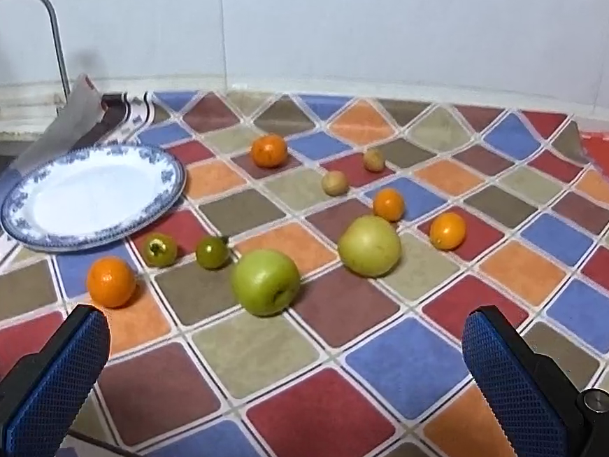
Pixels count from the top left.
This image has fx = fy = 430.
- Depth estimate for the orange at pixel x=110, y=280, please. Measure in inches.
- 11.9in
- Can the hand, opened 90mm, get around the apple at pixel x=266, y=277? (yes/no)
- Yes
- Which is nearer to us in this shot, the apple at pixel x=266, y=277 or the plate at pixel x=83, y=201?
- The apple
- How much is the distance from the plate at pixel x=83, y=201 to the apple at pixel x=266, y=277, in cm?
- 26.2cm
